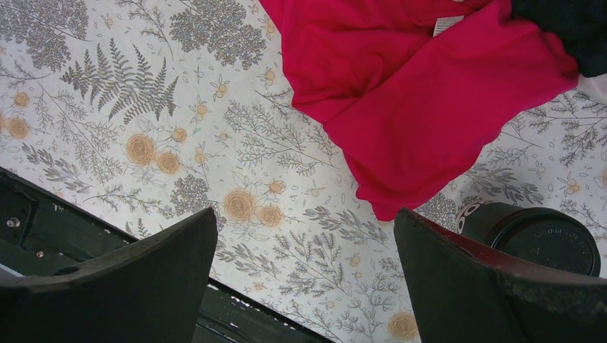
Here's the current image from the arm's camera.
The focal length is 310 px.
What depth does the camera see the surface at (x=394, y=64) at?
33 centimetres.

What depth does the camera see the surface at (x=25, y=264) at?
43 centimetres.

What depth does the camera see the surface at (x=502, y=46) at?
29 centimetres.

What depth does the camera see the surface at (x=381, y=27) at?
33 centimetres.

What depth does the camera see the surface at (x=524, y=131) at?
35 centimetres.

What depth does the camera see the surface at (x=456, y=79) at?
30 centimetres.

